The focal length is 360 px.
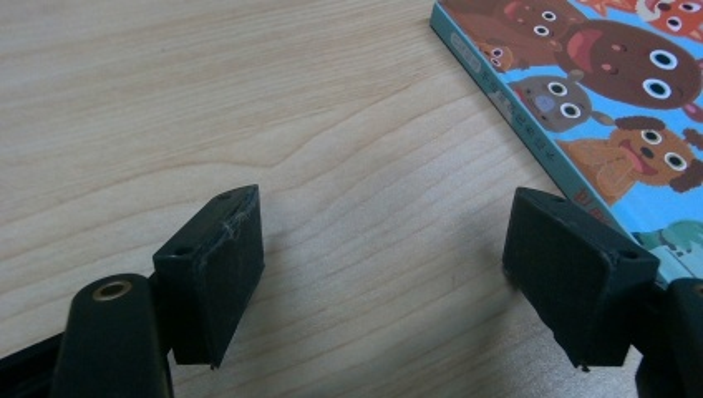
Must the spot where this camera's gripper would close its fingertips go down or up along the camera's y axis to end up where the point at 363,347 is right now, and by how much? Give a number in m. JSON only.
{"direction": "down", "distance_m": 0.031}

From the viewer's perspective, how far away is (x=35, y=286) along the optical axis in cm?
10.3

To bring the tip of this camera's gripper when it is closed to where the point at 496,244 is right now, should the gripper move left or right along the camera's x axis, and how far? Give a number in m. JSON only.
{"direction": "right", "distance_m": 0.034}

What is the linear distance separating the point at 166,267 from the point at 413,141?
3.47 inches

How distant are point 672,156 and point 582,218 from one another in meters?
0.069

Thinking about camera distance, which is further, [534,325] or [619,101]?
[619,101]

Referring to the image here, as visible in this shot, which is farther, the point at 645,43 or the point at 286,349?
the point at 645,43

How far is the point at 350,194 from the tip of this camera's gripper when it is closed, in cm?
1.3

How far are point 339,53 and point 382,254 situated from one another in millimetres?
85

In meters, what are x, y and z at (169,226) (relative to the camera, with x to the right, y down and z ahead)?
(-0.056, 0.008, 0.111)

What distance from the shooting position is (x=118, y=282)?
0.060 m

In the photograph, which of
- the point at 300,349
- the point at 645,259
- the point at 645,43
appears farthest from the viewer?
the point at 645,43

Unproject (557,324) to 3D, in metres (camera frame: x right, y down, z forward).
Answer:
(0.043, 0.026, 0.074)

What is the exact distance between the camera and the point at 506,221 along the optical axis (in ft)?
0.364

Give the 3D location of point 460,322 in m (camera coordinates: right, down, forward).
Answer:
(0.029, 0.033, 0.097)

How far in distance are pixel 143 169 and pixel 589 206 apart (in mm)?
144

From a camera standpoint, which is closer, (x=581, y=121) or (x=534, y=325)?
(x=534, y=325)

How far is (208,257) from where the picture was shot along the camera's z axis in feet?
0.209

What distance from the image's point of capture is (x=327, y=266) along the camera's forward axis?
0.105 metres

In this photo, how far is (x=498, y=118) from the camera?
0.129m

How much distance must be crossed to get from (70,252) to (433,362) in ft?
0.360

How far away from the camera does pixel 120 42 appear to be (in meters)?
0.148

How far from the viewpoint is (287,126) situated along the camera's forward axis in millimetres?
128

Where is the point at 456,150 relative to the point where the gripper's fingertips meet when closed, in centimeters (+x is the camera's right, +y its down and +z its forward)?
(2.6, -2.4, 0.9)

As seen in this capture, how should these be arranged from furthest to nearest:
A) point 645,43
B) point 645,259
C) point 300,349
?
1. point 645,43
2. point 300,349
3. point 645,259

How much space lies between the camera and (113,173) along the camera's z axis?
120mm

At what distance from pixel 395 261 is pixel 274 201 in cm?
4.2
